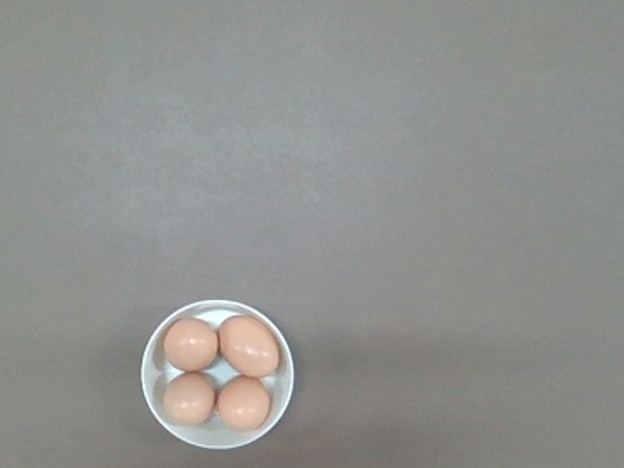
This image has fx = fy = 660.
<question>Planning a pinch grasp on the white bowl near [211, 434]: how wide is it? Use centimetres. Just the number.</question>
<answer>12</answer>
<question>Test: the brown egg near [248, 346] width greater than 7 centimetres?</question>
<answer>No</answer>
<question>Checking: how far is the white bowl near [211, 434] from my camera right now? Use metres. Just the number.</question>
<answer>0.52</answer>
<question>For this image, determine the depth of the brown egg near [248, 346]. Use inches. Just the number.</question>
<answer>20</answer>
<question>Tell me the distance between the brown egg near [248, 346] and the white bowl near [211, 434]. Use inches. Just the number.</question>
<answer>3</answer>
